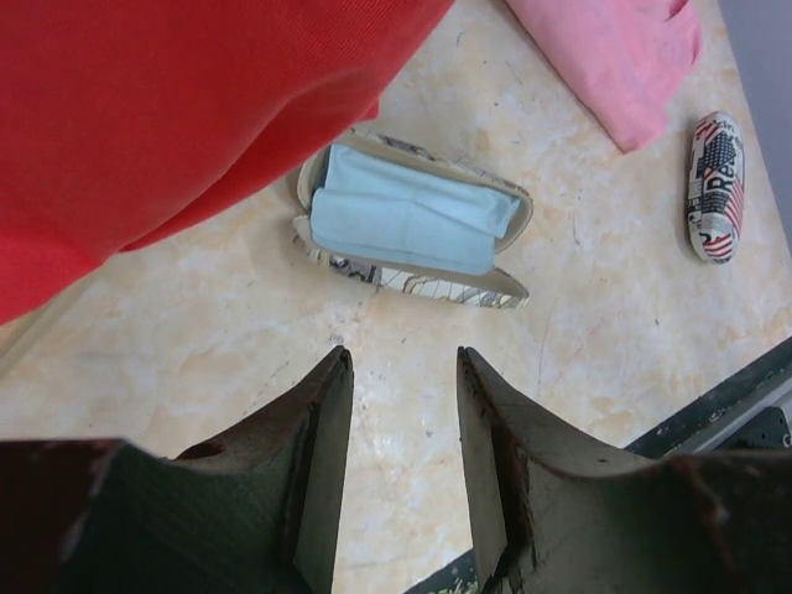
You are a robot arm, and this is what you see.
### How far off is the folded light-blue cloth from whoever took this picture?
0.315 m.

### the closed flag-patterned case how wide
0.052 m.

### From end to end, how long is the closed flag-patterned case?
0.155 m.

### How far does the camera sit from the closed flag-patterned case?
0.465 m.

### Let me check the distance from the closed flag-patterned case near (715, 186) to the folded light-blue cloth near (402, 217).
0.344 m.

